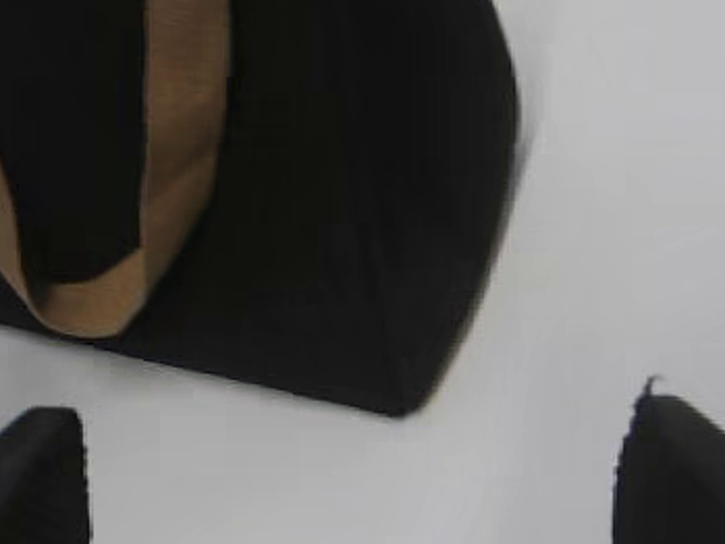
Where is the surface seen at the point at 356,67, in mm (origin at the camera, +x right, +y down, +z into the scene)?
(-2, -60, 299)

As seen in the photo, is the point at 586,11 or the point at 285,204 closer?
the point at 285,204

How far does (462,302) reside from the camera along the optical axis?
15.79 inches

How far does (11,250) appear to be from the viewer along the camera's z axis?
38.1 centimetres

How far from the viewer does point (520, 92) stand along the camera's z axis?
0.481m

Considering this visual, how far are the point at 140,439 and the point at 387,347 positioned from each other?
117 millimetres

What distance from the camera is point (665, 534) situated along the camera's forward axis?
0.346 ft

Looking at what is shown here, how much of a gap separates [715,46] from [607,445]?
0.681 ft

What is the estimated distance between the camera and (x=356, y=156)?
31.5cm

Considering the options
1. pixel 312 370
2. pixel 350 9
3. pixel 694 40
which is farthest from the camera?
pixel 694 40

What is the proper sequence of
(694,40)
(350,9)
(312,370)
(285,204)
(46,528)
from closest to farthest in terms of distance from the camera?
(46,528)
(350,9)
(285,204)
(312,370)
(694,40)

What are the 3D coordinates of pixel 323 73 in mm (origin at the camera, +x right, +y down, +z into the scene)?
(-11, -58, 296)

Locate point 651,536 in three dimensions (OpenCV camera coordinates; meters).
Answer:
(0.031, 0.028, 0.109)

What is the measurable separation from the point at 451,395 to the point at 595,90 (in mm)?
168

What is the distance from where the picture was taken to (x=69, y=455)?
0.113 meters

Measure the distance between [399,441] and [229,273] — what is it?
0.093 meters

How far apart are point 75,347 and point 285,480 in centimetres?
11.8

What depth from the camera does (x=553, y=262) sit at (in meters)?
0.422

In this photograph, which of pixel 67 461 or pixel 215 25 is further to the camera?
pixel 215 25

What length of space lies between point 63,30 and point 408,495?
201 millimetres

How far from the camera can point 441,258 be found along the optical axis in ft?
1.243

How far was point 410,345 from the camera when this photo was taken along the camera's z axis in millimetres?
370

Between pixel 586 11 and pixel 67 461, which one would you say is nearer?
pixel 67 461
